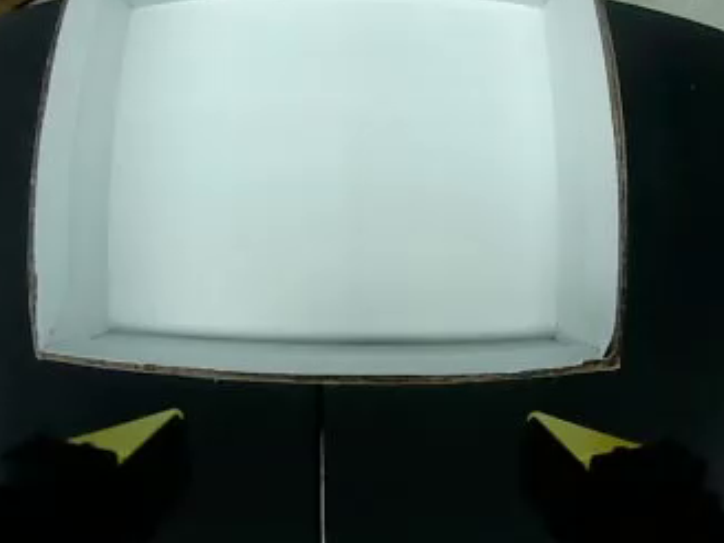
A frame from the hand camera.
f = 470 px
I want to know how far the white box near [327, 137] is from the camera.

Maybe 34.7 cm.

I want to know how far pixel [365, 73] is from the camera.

Maybe 34.4 cm.

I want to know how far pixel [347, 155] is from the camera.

Maybe 34.8 cm.

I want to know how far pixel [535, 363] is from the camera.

Maybe 27.0 cm.

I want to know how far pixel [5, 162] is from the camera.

Maybe 34.3 cm.

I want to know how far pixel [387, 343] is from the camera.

Maybe 35.4 cm.

